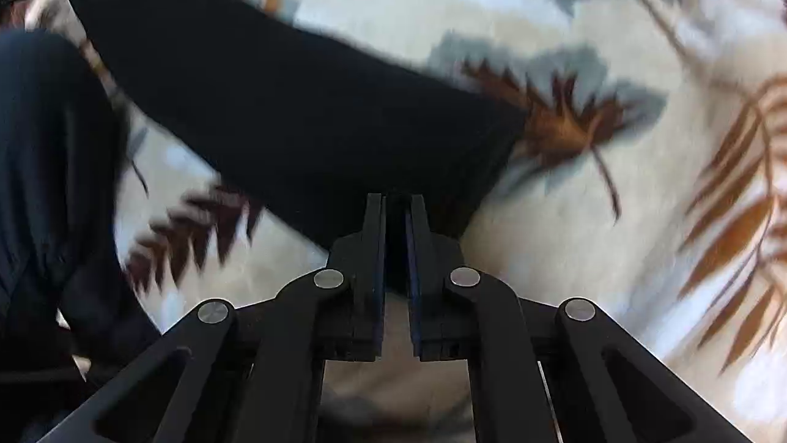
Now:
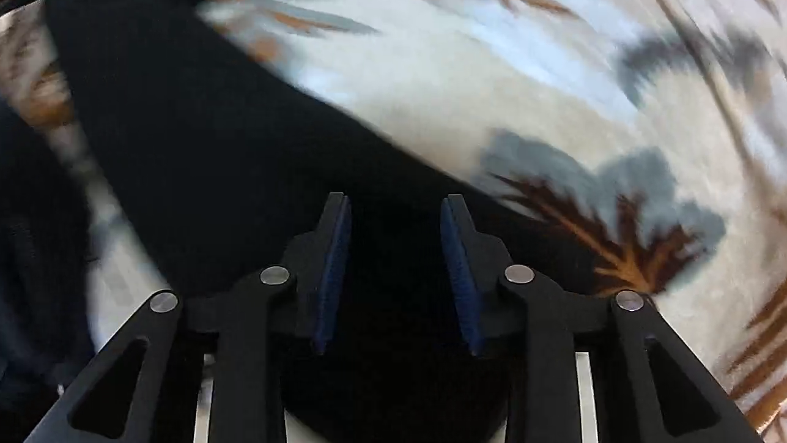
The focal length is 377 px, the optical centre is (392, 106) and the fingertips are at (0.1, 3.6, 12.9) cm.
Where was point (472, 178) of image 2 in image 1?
[426, 64]
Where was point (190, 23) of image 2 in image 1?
out of view
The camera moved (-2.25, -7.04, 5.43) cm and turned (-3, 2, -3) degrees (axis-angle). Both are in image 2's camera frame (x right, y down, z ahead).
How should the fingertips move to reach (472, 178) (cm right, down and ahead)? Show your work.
Match in image 1: (426, 64)
Lens distortion: small
With the camera's turn undone = (426, 64) rotated by (3, -2, 3) degrees = (416, 46)
Disparity in y = 46 - 178 = -132 px
Pixels from centre = 46 - 106 = -60 px
Depth = (focal length * move down - pixels from centre * move ahead) / disparity = (377 * (-7.04) - (-60) * 5.43) / (-132) = (-2654.08 - (-325.8)) / (-132) = -2328.28 / (-132) = 17.6 cm
Right of the camera ≈ 3.9 cm
Down from the camera ≈ 3.5 cm
From the fingertips = (right, down, depth) - fingertips = (3.9, 3.5, 17.6) - (0.1, 3.6, 12.9) = (3.8, -0.1, 4.7) cm
Would closing now pinch that exact spot? no
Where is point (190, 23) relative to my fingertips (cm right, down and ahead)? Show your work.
Match in image 1: out of view, so can't triangulate
Estimated depth ≈ 22.9 cm
Right of the camera ≈ -13.9 cm
Down from the camera ≈ -5.7 cm
From the fingertips = (right, down, depth) - fingertips = (-13.9, -5.7, 22.9) - (0.1, 3.6, 12.9) = (-14.0, -9.3, 10.0) cm
Would closing now pinch that exact spot? no
